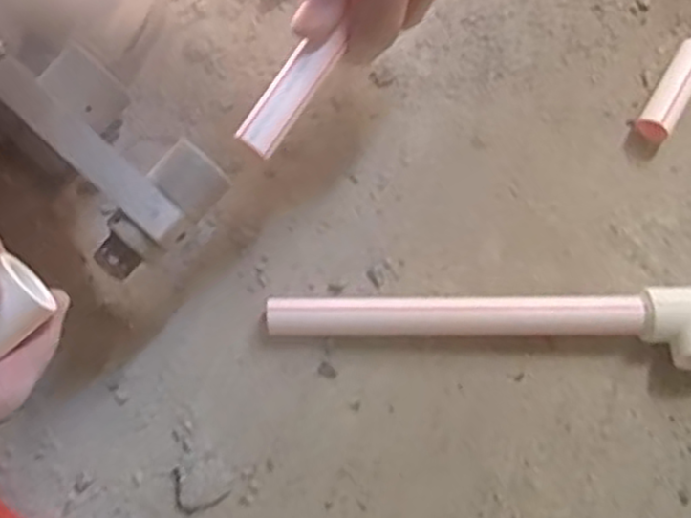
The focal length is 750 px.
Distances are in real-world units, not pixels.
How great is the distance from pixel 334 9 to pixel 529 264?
0.19 metres

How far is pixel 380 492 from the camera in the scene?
410 millimetres

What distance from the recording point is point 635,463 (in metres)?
0.42

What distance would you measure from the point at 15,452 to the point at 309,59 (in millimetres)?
263

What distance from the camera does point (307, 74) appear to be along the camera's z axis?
362 millimetres

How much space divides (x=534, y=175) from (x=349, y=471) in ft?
0.67

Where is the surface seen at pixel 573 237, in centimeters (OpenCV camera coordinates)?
(13.4, -1.3, 44.6)

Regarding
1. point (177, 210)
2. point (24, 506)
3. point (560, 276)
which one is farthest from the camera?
point (560, 276)

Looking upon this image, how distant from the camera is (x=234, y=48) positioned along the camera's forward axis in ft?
1.55

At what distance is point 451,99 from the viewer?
464mm

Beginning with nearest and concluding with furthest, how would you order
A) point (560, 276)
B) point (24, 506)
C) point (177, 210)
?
point (177, 210), point (24, 506), point (560, 276)

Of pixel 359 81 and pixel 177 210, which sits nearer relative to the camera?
pixel 177 210

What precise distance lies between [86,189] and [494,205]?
0.24 metres

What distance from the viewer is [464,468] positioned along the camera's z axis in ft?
1.36

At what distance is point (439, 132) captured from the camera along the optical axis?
0.46 m

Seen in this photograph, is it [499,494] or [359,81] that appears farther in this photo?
[359,81]

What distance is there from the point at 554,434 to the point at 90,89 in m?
0.31

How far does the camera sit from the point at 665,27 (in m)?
0.48

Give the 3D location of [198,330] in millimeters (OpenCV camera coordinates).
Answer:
(-84, 40, 425)

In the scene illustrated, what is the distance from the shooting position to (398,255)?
1.443 ft

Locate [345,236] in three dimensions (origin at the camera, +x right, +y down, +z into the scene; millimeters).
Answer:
(0, -13, 441)

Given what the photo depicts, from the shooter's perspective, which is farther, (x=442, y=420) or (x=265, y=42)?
(x=265, y=42)

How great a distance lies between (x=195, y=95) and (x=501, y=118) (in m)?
0.19
